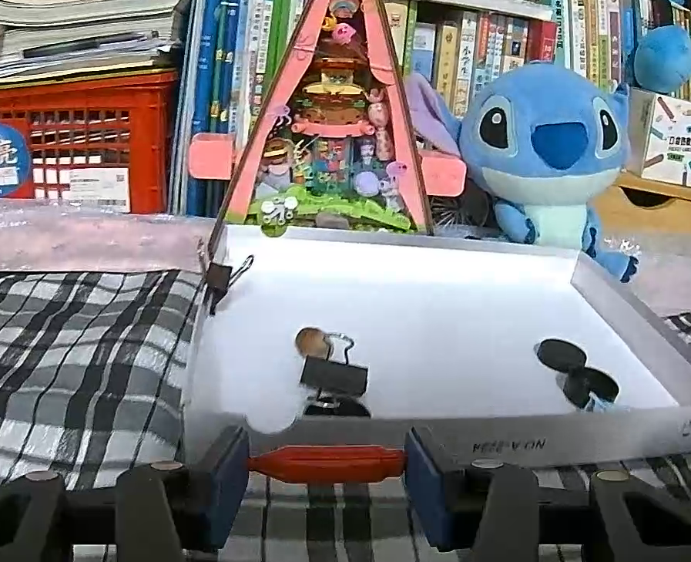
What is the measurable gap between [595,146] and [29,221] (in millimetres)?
482

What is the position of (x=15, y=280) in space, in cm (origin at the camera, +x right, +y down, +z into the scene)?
(-23.9, -0.2, 36.9)

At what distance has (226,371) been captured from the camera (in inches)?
11.80

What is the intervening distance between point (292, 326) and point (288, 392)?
67 mm

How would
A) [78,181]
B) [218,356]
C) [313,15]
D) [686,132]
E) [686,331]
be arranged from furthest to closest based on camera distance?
[686,132], [78,181], [686,331], [313,15], [218,356]

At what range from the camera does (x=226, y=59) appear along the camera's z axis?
0.479 m

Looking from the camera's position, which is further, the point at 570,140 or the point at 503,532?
the point at 570,140

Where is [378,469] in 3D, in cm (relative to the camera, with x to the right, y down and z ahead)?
(0.9, 5.0, 14.8)

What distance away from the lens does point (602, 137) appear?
422 millimetres

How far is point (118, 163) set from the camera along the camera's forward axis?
0.489 metres

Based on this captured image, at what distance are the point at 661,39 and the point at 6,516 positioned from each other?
65.8 centimetres

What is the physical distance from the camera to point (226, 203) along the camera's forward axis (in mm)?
427

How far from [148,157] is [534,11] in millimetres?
390

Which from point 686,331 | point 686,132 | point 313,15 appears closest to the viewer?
point 313,15

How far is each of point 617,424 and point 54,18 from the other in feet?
1.686

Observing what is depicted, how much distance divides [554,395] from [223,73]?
1.258 feet

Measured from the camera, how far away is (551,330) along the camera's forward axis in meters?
0.388

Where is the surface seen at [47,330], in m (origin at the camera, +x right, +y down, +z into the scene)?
(-0.181, 0.029, 0.316)

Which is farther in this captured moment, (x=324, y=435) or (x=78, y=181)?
(x=78, y=181)

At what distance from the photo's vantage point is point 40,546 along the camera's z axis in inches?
2.59

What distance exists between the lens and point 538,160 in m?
0.429

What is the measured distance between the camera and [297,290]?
39.5 cm
